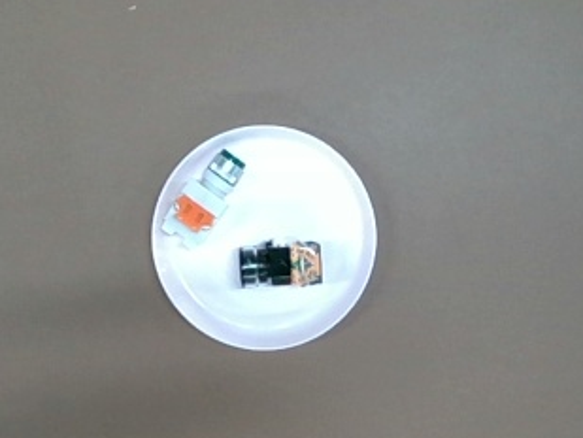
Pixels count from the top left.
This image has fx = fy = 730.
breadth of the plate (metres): 0.184
